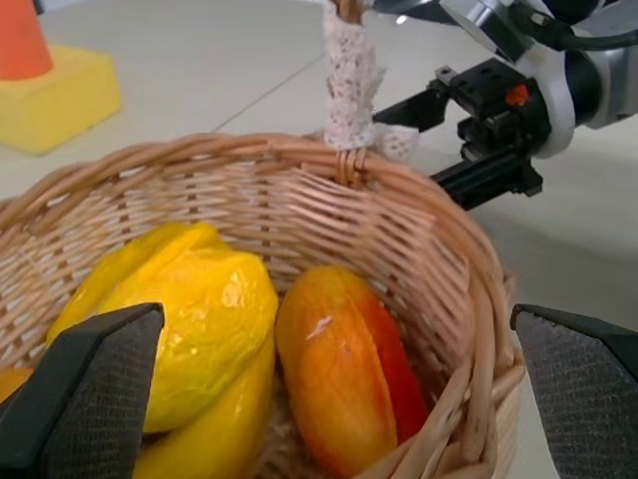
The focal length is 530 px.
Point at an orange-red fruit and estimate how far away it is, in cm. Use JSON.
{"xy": [347, 371], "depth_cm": 18.5}
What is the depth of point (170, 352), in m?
0.17
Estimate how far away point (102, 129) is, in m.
0.46
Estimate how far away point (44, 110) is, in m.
0.41
